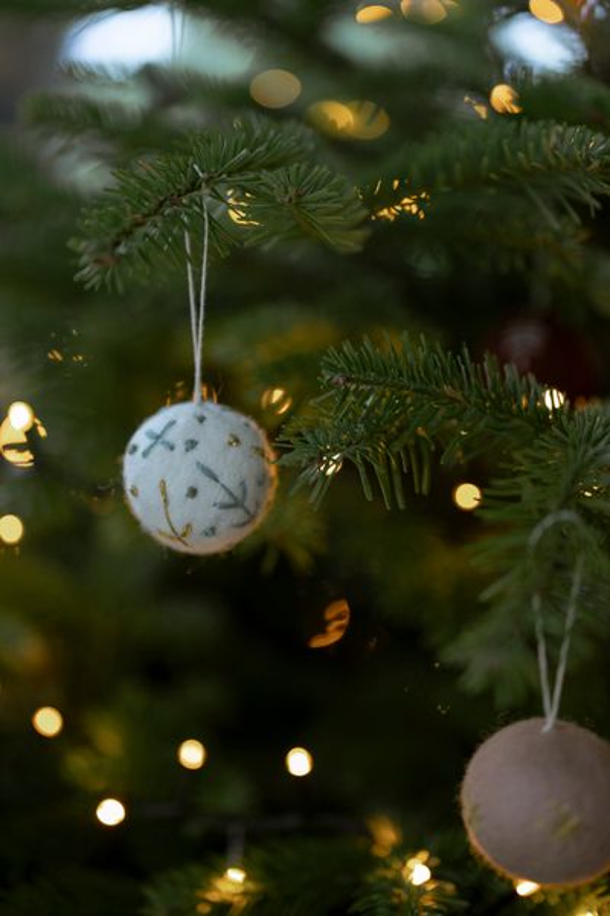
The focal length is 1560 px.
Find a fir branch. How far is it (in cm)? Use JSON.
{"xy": [226, 187], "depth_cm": 62.2}
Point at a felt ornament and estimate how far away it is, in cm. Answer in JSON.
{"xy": [197, 457], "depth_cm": 60.7}
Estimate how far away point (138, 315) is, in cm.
88.7
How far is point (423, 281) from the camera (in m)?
0.89
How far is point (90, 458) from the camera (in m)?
0.83
